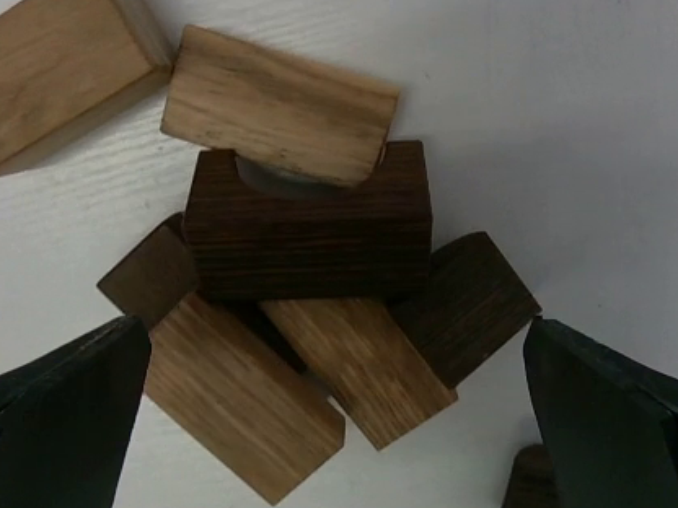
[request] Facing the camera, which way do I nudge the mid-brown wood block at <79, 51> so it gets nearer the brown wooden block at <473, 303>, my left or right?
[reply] Left.
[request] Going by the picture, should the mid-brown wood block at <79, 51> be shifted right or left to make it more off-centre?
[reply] Left.
